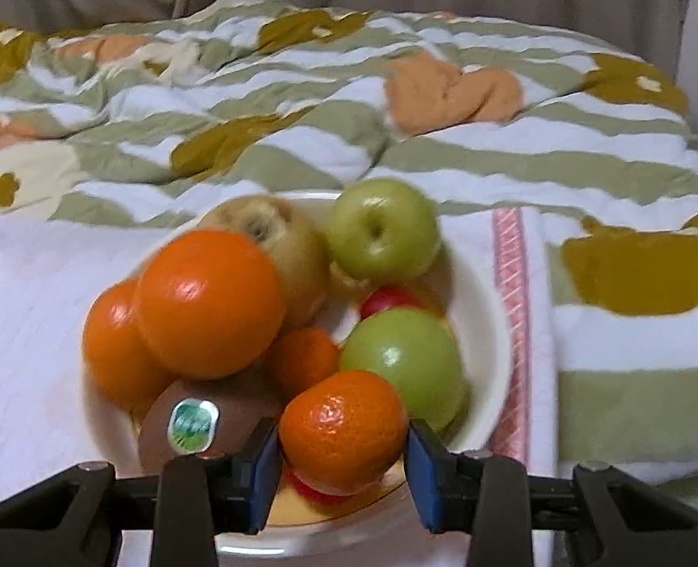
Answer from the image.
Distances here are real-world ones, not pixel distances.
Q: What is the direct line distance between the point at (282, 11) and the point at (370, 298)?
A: I'd say 1097 mm.
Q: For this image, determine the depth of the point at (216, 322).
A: Approximately 187 mm.
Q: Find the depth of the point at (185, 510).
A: It's about 77 mm away.
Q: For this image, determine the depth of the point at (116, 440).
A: I'd estimate 213 mm.
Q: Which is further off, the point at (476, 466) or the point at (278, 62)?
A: The point at (278, 62) lies farther out.
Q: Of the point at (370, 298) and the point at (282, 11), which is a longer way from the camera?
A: That's the point at (282, 11).
